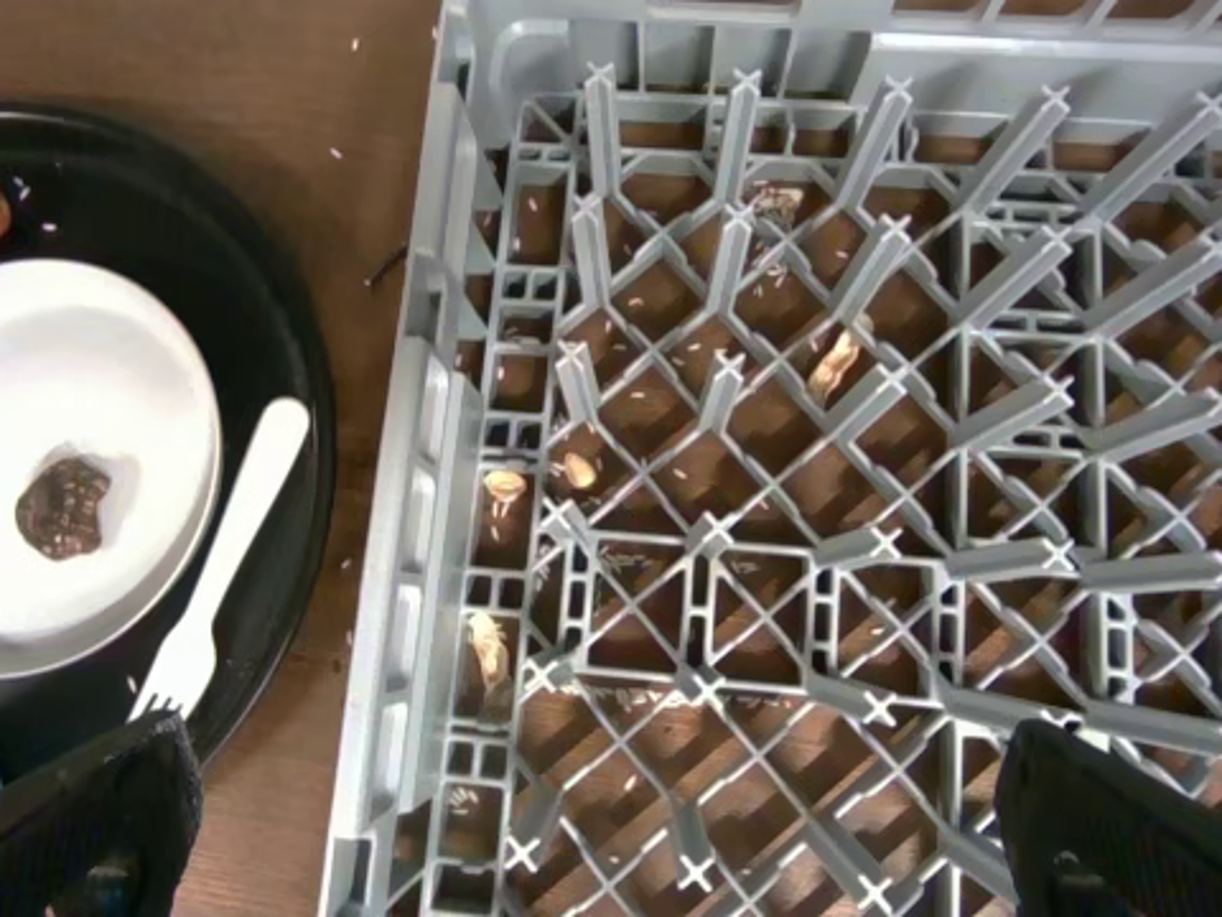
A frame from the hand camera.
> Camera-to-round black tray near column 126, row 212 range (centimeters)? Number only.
40.1
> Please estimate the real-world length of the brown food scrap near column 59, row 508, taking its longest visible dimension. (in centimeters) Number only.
4.4
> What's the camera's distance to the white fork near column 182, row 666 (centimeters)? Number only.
35.0
